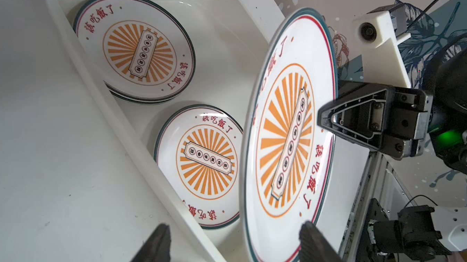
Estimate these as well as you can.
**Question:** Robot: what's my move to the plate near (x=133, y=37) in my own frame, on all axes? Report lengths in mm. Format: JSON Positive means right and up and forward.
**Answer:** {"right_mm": -155, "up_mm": 2, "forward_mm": 311}

